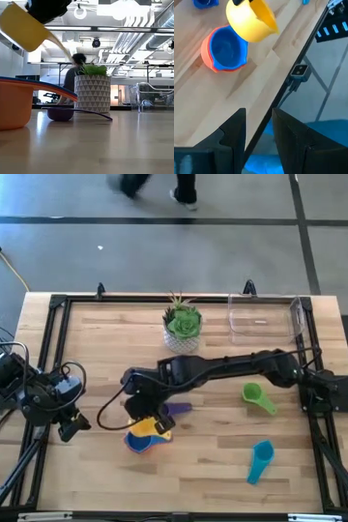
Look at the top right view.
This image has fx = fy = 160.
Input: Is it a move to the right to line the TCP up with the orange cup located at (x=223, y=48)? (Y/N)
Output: N
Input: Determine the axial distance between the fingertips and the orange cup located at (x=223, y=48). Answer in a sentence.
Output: Along the tool axis, the orange cup located at (x=223, y=48) sits beyond the tool tip by 0.233m.
